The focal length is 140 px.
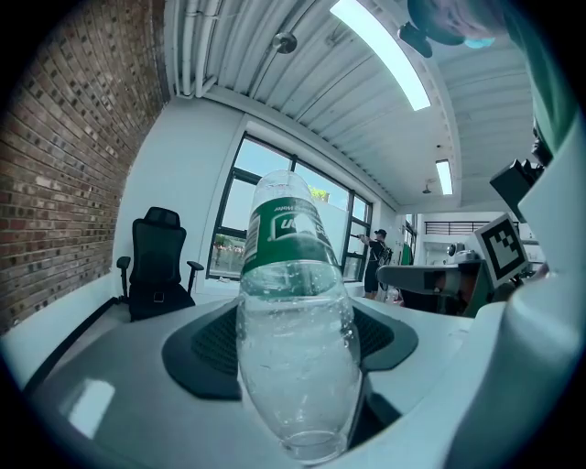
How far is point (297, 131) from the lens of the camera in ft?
5.91

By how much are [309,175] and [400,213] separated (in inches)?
137.89

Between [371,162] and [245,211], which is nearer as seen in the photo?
[245,211]

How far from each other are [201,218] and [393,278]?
5.378 feet

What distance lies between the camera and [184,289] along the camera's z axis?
1018mm

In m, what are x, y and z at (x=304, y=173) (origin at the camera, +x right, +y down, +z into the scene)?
(0.229, -1.107, 2.420)

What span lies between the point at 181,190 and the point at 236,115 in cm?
124.0

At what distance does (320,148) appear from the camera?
2080mm

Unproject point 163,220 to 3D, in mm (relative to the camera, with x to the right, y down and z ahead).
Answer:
(-1198, -123, 1009)

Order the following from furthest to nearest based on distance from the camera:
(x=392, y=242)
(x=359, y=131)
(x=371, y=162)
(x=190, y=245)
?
(x=392, y=242) → (x=371, y=162) → (x=359, y=131) → (x=190, y=245)

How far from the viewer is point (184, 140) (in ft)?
3.82

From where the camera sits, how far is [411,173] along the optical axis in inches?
89.23

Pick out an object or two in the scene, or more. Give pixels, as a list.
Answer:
- bottle [293, 347]

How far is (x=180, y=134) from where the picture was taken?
1.13m

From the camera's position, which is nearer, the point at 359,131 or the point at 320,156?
the point at 359,131

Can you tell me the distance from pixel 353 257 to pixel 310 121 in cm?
300.3

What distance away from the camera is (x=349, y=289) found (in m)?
2.68

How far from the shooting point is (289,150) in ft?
7.01
